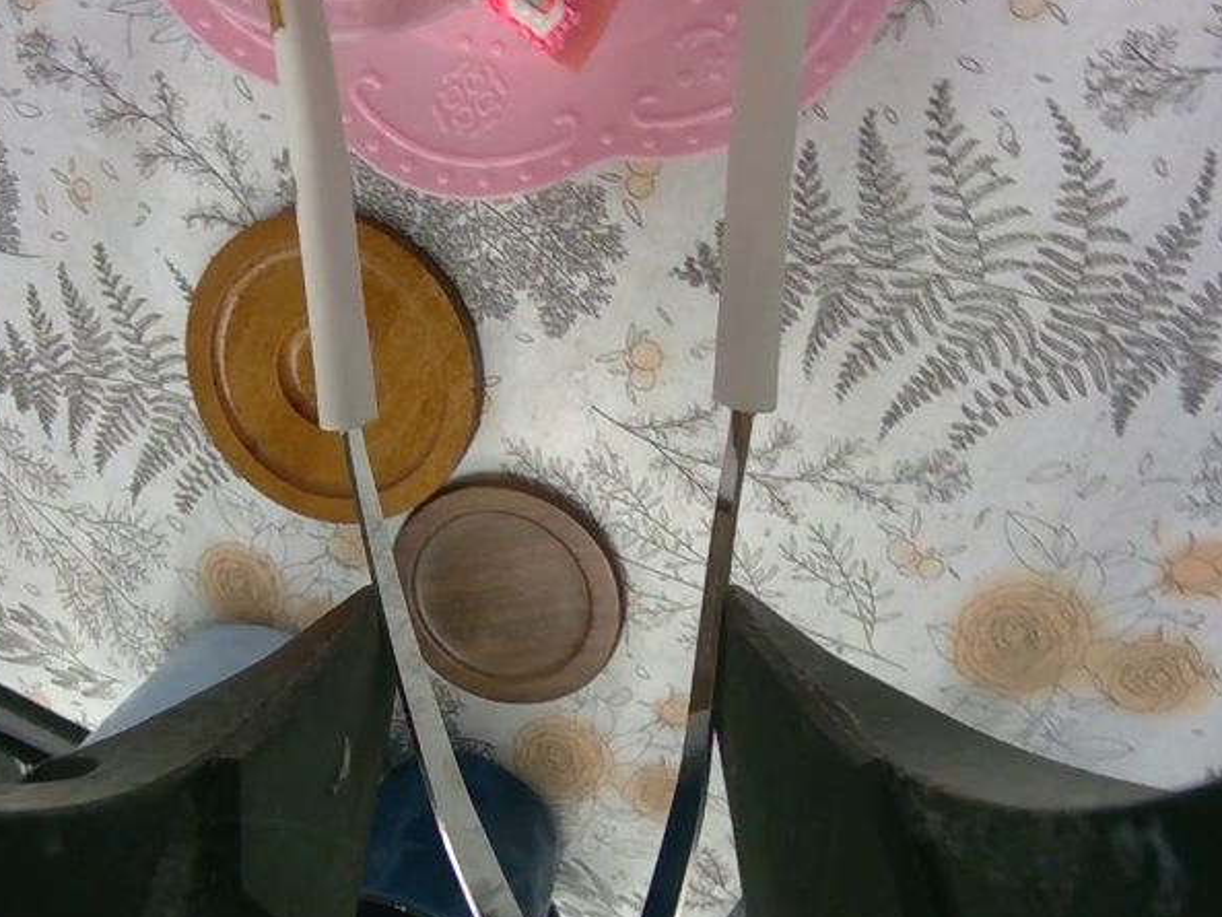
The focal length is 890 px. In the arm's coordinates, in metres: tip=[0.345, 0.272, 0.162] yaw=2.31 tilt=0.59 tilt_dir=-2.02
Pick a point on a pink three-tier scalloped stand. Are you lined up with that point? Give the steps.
Pink three-tier scalloped stand: at (479, 122)
Spot straight below the gripper: (675, 400)
Error right in the image ≈ -0.059 m
Error up in the image ≈ 0.085 m
Image right, in the arm's axes = (cos(yaw), sin(yaw)) = (cos(2.31), sin(2.31)) = (-0.674, 0.739)
Image up, in the arm's axes = (-sin(yaw), cos(yaw)) = (-0.739, -0.674)
Move = error right × image right + error up × image up = -0.059 × (-0.674, 0.739) + 0.085 × (-0.739, -0.674) = (-0.023, -0.101) m
Target = tip + move = (0.345, 0.272) + (-0.023, -0.101) = (0.322, 0.171) m
Distance to move = √((-0.023)² + (-0.101)²) = 0.104 m
Lined up (within 0.02 m)? 0.104 ≥ 0.02, so no
